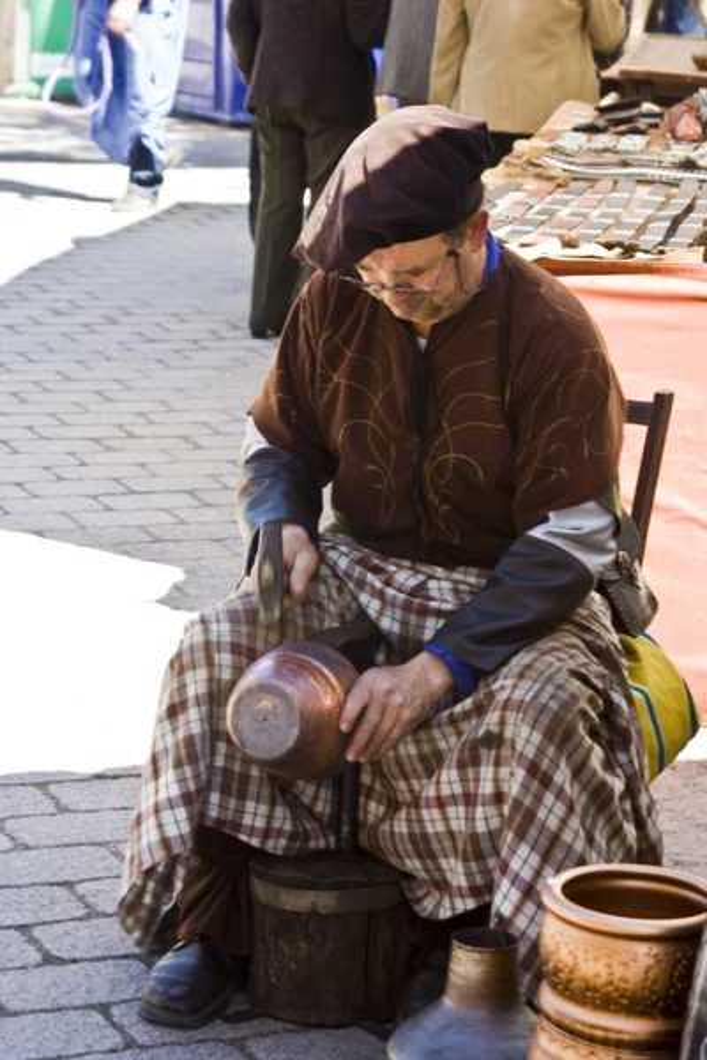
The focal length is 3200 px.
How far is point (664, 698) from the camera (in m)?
5.40
